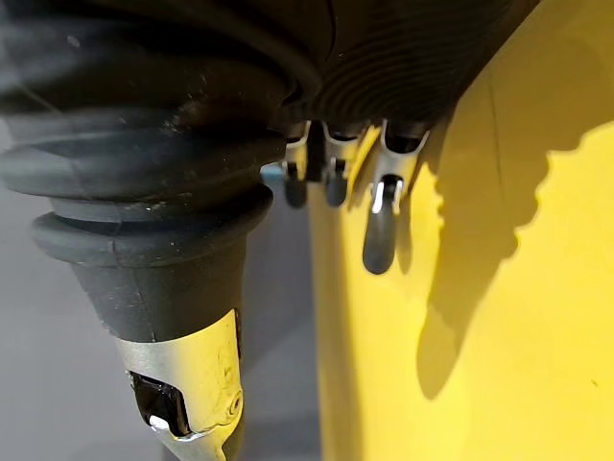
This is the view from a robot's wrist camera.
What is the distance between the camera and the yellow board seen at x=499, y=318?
I'd say 10.1 centimeters.
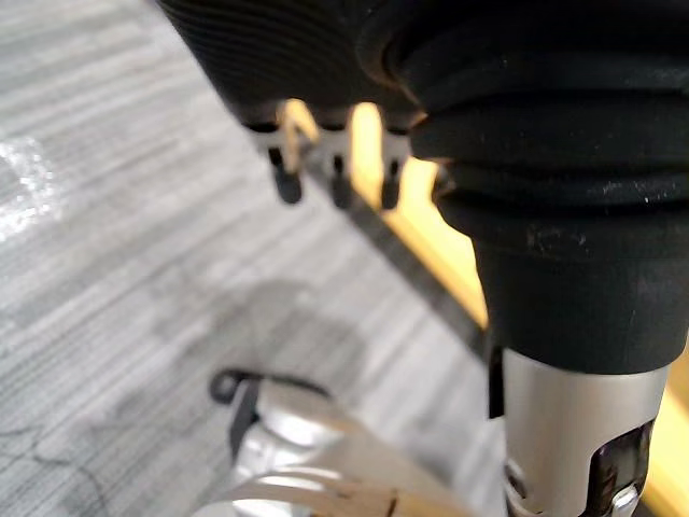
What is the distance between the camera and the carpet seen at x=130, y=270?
I'd say 52.0 centimeters.
